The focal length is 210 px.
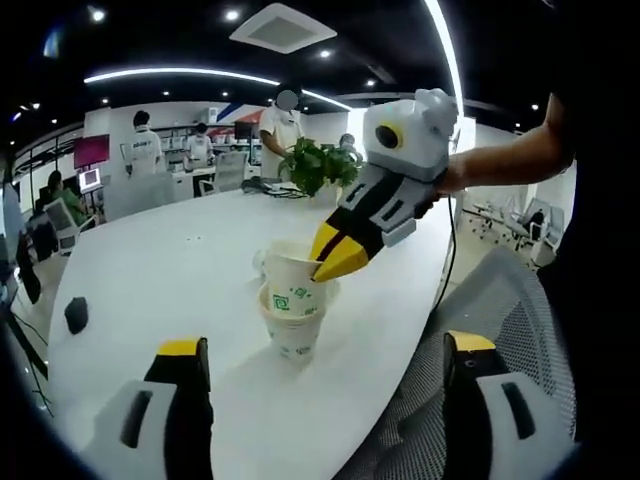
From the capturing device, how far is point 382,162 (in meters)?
0.193

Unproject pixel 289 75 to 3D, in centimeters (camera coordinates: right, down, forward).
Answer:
(-81.9, -385.7, 380.8)

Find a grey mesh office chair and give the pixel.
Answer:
[500,331]

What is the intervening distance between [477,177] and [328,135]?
6.536 metres

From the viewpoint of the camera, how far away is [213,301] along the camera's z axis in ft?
1.051

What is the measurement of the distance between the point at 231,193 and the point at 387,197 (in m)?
1.170

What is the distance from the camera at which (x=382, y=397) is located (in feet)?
0.619

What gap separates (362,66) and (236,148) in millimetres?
3652

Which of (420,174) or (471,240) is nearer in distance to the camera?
(420,174)

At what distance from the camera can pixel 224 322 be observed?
0.925ft

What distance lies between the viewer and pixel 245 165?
7.956 ft

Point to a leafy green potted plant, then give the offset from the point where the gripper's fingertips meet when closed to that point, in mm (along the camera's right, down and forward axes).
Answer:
(319, 165), offset (-17, -347, 682)

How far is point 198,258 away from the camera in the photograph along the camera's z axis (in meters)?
0.446

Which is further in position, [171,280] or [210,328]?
[171,280]

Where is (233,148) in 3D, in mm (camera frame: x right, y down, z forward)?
(-2351, -2363, 4746)

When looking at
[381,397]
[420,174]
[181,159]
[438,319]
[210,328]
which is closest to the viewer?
[420,174]

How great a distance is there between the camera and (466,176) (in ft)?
0.688

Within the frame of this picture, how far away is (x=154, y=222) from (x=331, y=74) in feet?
16.366

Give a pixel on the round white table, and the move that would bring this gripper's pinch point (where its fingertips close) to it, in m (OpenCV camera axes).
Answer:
(180, 269), offset (-0.321, 0.016, 0.269)

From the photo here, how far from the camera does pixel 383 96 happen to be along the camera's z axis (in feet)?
14.789
